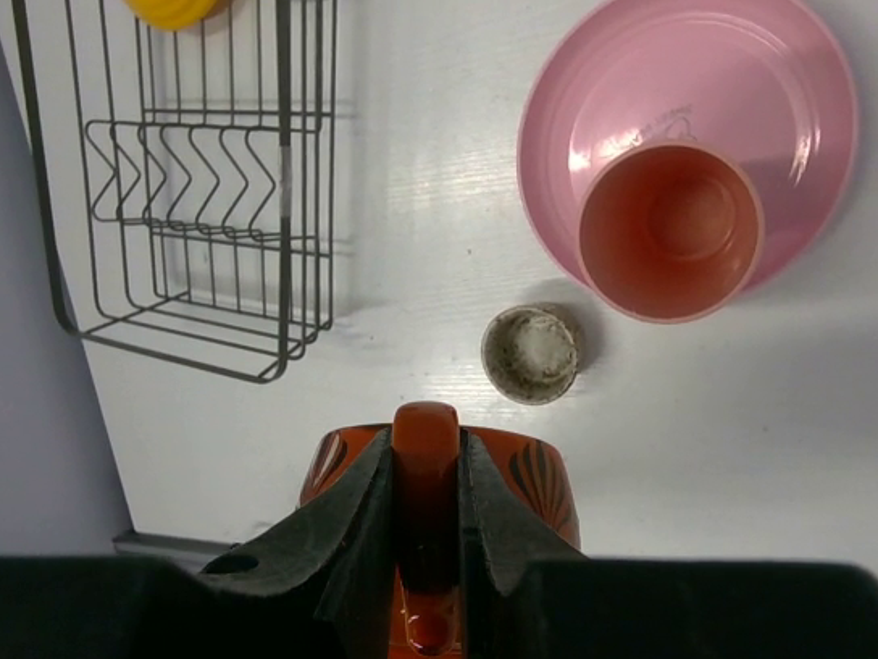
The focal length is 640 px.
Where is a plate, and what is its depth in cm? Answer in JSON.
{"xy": [738, 71], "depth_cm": 37.9}
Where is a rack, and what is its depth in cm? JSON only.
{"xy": [207, 120], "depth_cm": 55.9}
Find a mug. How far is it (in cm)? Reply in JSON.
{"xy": [426, 632], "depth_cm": 13.8}
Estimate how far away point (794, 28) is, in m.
0.35
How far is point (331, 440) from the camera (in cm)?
17.3
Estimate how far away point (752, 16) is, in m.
0.36
